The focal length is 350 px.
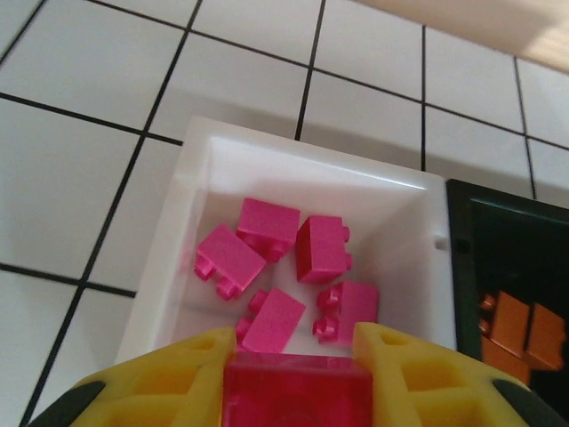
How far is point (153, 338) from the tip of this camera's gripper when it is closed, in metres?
0.049

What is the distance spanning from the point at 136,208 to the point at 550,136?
0.353m

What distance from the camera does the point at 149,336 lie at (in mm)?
115

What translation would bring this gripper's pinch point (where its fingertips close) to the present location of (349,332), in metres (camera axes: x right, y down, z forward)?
(0.032, 0.024, 0.081)

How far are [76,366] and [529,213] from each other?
234 mm

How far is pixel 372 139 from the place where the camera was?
0.879ft

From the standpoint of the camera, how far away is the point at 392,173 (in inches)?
6.34

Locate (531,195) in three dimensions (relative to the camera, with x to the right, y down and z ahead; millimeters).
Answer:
(201, -16, 282)

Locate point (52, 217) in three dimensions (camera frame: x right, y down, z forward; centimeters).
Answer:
(-12.9, 0.1, 19.5)

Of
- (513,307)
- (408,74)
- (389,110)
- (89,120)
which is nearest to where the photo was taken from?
(513,307)

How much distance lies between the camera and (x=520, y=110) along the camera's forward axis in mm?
319

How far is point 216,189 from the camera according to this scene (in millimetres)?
182

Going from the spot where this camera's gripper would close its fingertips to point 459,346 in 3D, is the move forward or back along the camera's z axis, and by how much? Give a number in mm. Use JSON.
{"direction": "forward", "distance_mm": 41}

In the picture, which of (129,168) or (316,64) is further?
(316,64)

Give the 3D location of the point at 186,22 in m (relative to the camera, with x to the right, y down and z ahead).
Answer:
(-0.075, -0.150, 0.271)

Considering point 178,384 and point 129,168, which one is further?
point 129,168

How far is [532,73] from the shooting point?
34.4cm

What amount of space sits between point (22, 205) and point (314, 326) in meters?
0.176

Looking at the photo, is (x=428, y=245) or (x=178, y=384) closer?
(x=178, y=384)

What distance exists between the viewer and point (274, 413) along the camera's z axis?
6.3cm

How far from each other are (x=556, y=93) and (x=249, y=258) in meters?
0.357

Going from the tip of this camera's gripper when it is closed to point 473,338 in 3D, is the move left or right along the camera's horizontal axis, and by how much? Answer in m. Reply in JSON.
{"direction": "right", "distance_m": 0.073}

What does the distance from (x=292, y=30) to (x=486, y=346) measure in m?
0.269

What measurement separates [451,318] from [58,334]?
18.4 cm

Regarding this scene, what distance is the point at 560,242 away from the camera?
18.8 cm

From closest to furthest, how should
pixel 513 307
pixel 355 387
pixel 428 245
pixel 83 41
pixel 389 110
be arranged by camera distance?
1. pixel 355 387
2. pixel 428 245
3. pixel 513 307
4. pixel 83 41
5. pixel 389 110

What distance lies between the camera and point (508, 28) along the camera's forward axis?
333 mm
